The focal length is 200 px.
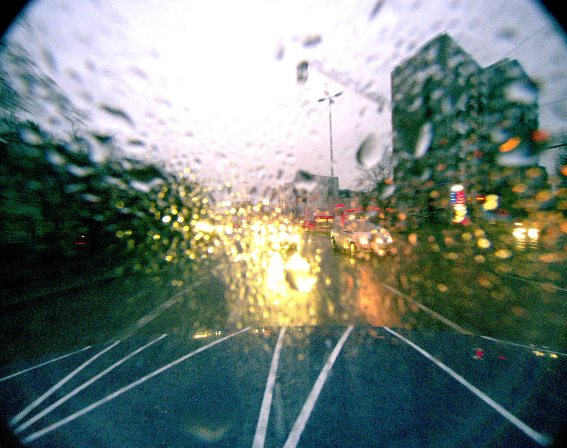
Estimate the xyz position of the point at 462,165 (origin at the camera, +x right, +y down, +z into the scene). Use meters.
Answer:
(41.36, -14.12, 46.24)

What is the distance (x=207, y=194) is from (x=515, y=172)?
7687 cm

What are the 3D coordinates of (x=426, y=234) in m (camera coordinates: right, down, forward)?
(6.74, 0.40, 9.50)

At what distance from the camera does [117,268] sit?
858cm

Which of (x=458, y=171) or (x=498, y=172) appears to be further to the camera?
(x=498, y=172)

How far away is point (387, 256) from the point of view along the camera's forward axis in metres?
8.49

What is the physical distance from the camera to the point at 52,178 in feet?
22.7

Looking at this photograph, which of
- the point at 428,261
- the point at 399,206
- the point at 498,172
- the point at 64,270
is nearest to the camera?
the point at 64,270

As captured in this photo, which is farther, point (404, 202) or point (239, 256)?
point (404, 202)

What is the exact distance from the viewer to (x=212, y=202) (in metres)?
34.8

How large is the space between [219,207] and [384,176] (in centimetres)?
3282

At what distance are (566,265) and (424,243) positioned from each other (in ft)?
13.0

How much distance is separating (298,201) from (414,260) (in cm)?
1965

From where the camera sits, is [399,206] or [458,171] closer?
[399,206]

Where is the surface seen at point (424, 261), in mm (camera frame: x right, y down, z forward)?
(6633, 1673, 9409)

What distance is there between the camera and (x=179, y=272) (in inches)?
307

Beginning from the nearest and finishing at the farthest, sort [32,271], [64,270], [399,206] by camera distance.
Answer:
[32,271] < [64,270] < [399,206]

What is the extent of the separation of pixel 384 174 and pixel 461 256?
33871 millimetres

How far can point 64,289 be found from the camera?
5646 millimetres

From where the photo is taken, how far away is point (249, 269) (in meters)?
7.60

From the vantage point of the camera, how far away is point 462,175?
4803 cm

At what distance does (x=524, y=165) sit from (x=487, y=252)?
7548cm

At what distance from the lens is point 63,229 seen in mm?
39725
